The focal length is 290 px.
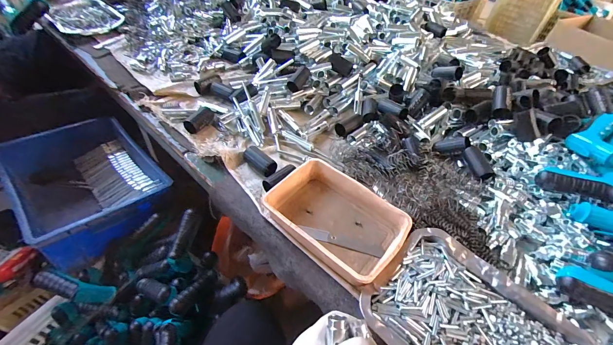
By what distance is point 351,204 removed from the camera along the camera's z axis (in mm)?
494

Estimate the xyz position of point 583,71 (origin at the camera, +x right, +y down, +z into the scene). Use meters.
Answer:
(0.907, -0.330, 0.943)

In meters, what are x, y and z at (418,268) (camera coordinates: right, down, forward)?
(0.156, 0.133, 0.401)

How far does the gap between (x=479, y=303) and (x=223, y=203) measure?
412 mm

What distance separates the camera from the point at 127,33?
0.90 meters

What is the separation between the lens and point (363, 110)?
2.227 ft

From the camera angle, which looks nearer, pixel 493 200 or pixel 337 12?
pixel 493 200

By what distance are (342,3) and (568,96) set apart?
0.77 m

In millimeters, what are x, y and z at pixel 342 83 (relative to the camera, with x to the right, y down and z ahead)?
(91, -226, 731)

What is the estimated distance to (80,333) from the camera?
2.023ft

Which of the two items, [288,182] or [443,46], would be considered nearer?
[288,182]

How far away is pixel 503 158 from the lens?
0.58m

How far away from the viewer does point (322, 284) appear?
1.317ft

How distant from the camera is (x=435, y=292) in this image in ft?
1.25

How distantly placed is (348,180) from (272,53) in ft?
1.45

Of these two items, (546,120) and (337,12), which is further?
(337,12)

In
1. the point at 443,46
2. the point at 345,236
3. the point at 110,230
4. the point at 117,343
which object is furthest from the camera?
the point at 443,46

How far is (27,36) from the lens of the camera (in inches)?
31.76

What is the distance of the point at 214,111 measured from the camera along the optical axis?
64.0 centimetres

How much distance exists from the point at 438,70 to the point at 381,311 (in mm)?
602

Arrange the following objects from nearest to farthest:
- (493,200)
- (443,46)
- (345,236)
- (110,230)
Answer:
1. (345,236)
2. (493,200)
3. (110,230)
4. (443,46)

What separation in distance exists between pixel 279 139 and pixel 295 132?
0.146 feet

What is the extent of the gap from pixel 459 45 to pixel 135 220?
3.613ft
